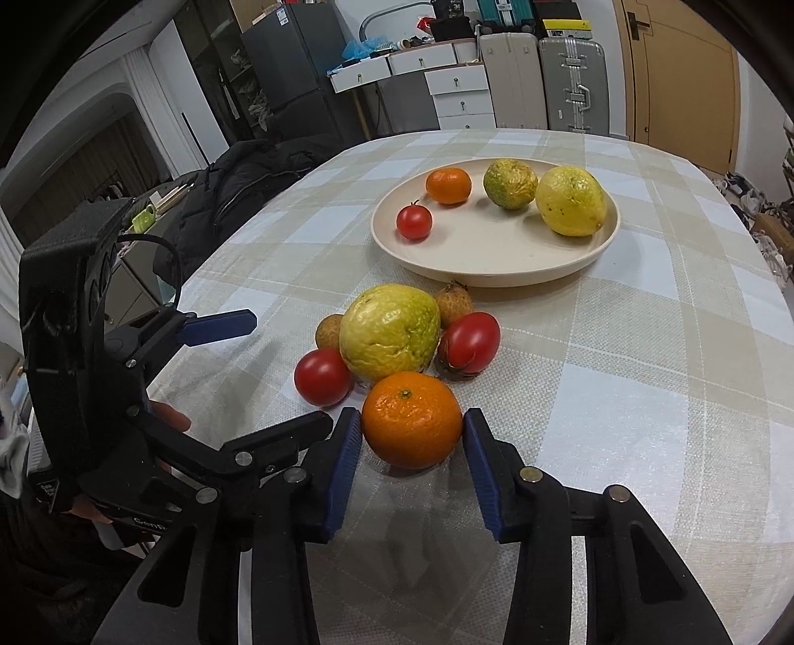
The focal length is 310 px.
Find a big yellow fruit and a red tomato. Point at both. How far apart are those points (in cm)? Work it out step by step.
Big yellow fruit: pixel (390, 330), depth ≈ 13.5 cm
Red tomato: pixel (323, 381), depth ≈ 14.6 cm
Offset in the image plane ≈ 4.2 cm
Depth offset = 14.6 - 13.5 = 1.1 cm
Straight-line distance = √(offset in the image plane² + depth offset²) = √(4.2² + 1.1²) = 4.3 cm
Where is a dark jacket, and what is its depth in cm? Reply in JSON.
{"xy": [227, 193], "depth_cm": 62.4}
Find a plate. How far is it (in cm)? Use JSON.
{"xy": [478, 242], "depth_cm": 21.8}
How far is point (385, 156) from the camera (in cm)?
43.6
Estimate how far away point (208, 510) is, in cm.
5.7
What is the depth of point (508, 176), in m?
0.203
